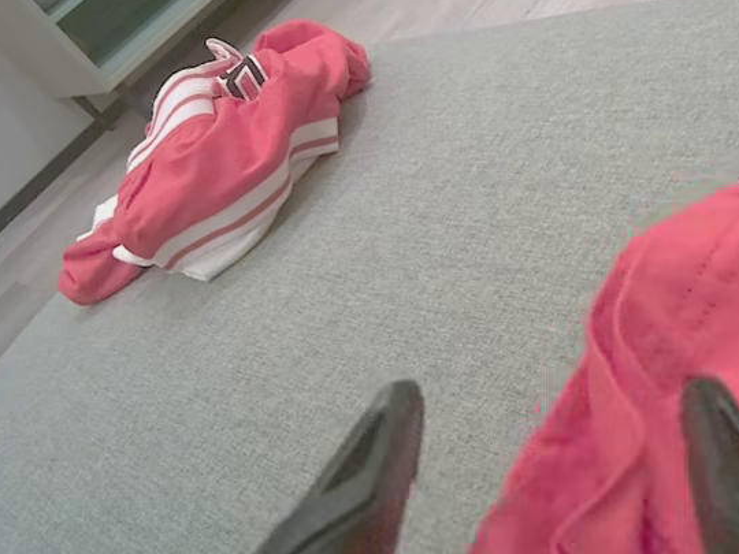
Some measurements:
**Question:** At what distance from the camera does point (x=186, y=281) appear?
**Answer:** From where the picture was taken, point (x=186, y=281) is about 38.6 cm away.

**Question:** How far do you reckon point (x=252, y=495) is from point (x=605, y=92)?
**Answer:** Point (x=252, y=495) and point (x=605, y=92) are 21.4 cm apart.

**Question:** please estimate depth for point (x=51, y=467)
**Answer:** Looking through the camera, point (x=51, y=467) is about 34.6 cm away.

